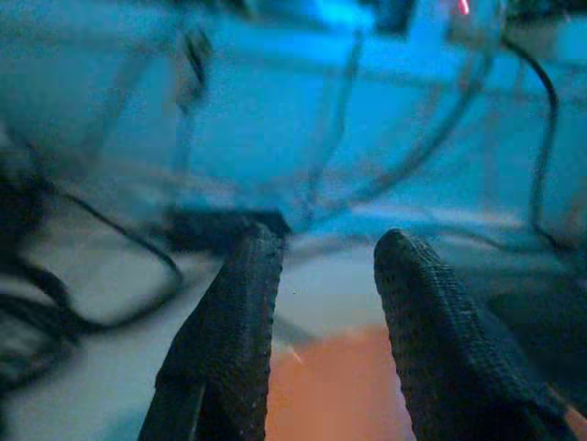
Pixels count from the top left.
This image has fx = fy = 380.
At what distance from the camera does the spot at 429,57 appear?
363 millimetres

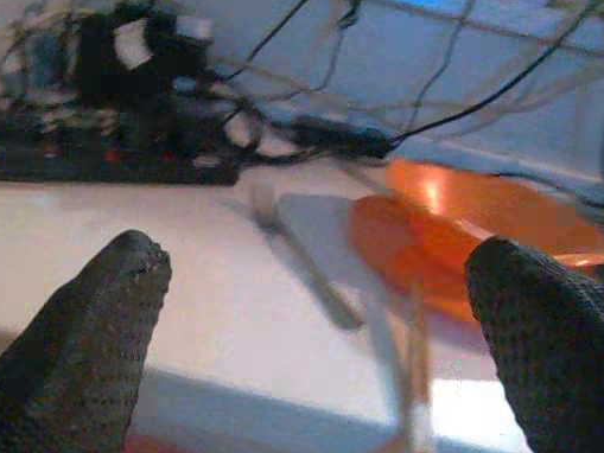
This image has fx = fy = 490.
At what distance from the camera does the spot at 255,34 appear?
675 millimetres

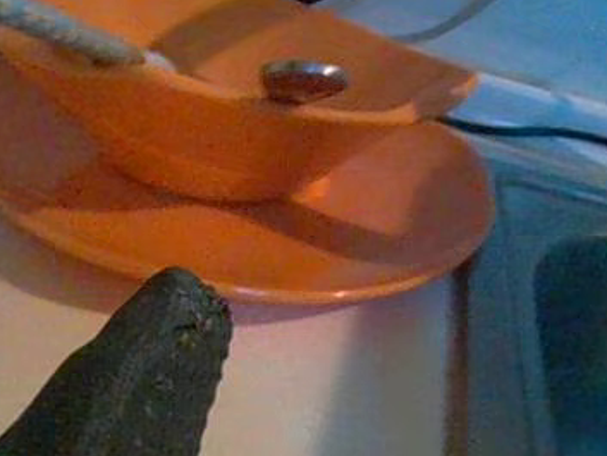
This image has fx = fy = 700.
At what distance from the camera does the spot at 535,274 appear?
304 millimetres

